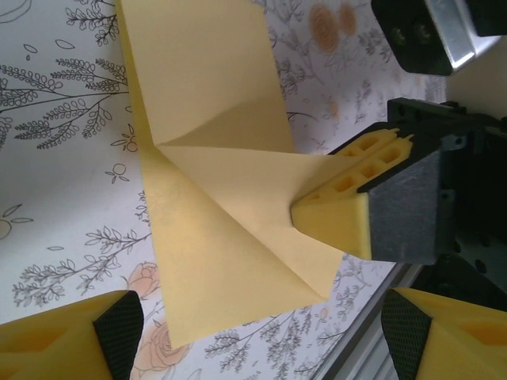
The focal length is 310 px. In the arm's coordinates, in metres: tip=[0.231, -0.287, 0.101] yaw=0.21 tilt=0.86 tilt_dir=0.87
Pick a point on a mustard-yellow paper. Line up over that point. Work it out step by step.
Mustard-yellow paper: at (236, 265)
Where the gripper would land: (147, 262)
Gap right in the image: about 0.050 m
Gap up in the image: about -0.007 m
Image right, in the arm's axes = (cos(yaw), sin(yaw)) = (cos(0.21), sin(0.21)) = (0.978, 0.208)
Image up, in the arm's axes = (-sin(yaw), cos(yaw)) = (-0.208, 0.978)
Move = gap right * image right + gap up * image up = 0.050 * (0.978, 0.208) + (-0.007) * (-0.208, 0.978) = (0.050, 0.004) m
Goal = tip + move = (0.231, -0.287) + (0.050, 0.004) = (0.281, -0.283) m
Length of the move = sqrt(0.050^2 + 0.004^2) = 0.050 m
Already lined up (within 0.02 m)? 0.050 >= 0.02, so no
